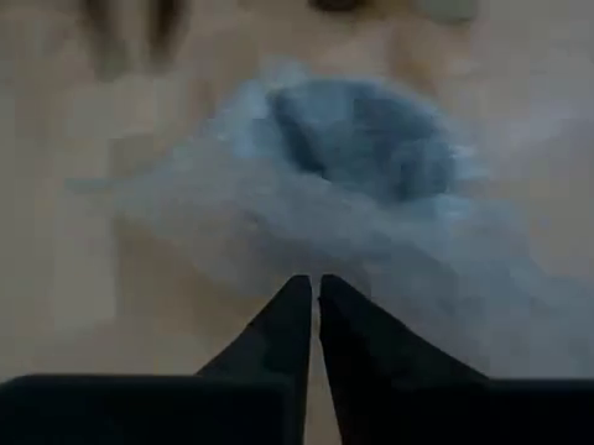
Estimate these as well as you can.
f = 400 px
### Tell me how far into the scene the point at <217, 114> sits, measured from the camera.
About 12.4 in.

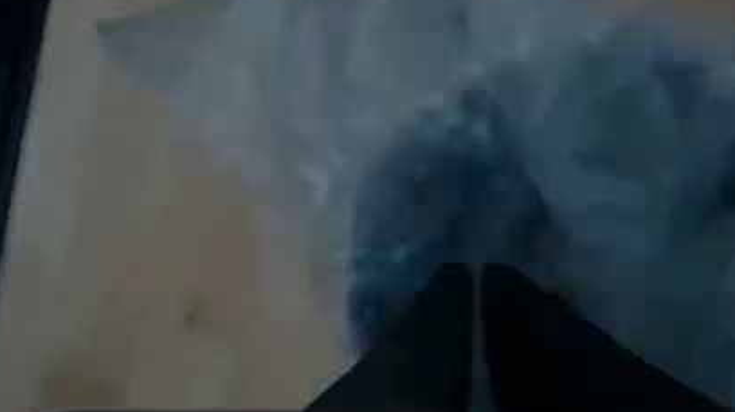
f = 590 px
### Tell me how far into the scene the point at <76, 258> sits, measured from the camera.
About 10.3 in.

